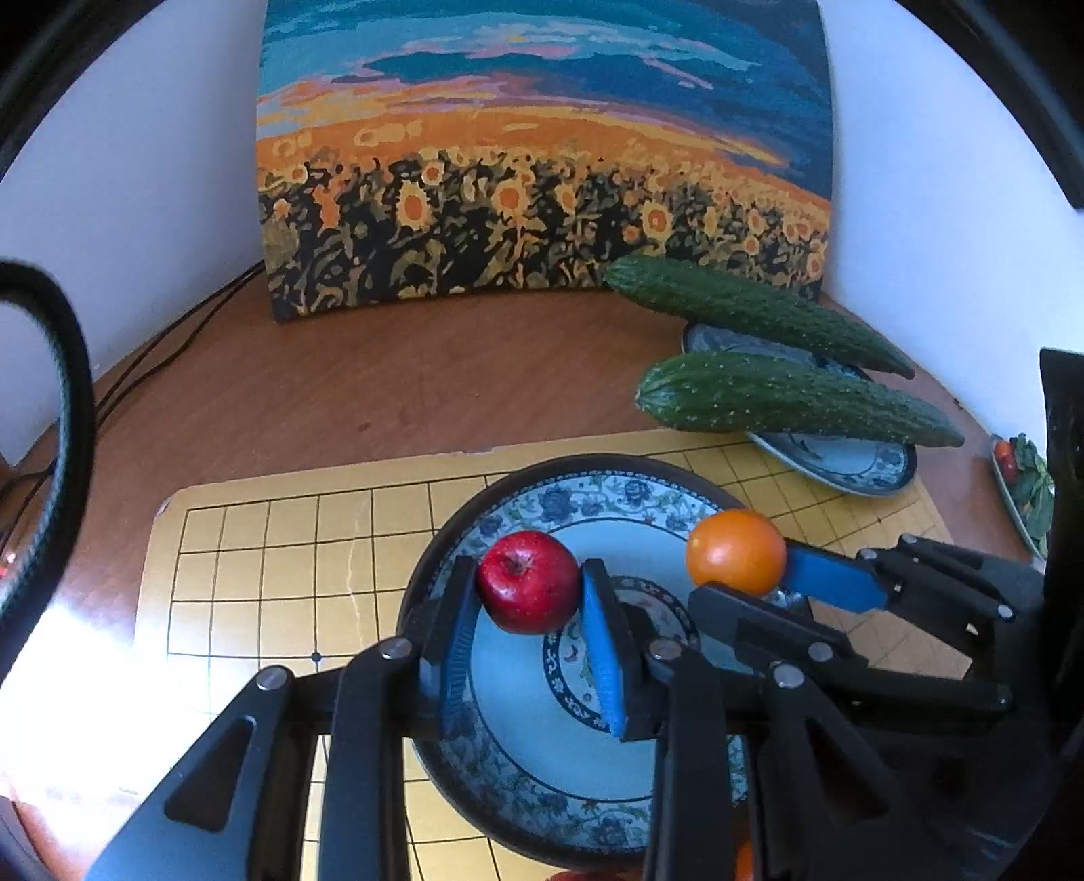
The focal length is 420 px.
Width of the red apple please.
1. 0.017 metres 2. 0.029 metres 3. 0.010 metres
2
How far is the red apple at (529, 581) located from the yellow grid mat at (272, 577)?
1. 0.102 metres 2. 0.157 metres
1
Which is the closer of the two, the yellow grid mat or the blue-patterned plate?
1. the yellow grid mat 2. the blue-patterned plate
2
